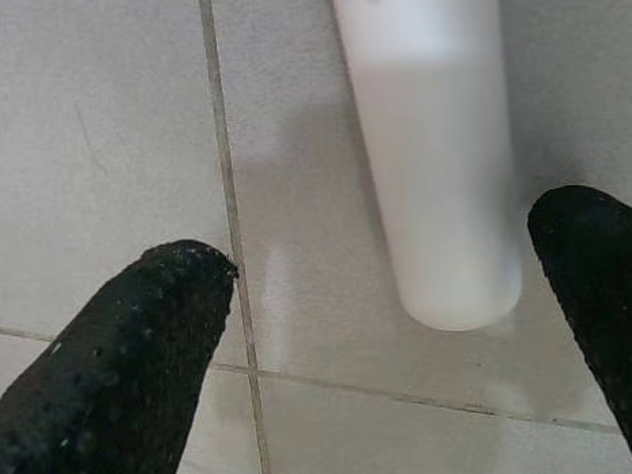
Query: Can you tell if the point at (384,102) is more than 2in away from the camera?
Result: yes
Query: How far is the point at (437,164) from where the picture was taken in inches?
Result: 3.8in
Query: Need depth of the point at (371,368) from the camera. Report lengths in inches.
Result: 6.5in
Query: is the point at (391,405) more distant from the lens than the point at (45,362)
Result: yes
